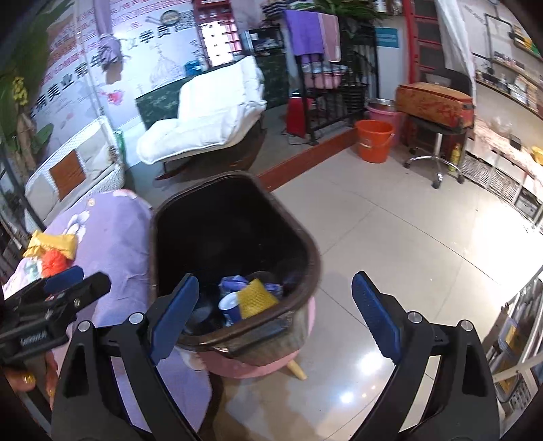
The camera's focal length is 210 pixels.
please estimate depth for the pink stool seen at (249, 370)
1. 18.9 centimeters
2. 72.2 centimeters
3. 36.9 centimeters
3. 36.9 centimeters
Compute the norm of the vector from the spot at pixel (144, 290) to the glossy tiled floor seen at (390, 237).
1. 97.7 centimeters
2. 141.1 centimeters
1. 97.7 centimeters
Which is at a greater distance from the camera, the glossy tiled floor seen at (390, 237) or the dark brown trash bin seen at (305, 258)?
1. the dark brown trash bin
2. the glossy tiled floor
2. the glossy tiled floor
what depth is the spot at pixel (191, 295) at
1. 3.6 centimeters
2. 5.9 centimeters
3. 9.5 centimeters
3. 9.5 centimeters
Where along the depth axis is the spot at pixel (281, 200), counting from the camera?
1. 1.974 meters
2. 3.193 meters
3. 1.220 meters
3. 1.220 meters
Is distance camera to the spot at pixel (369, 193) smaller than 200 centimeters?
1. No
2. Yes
2. Yes
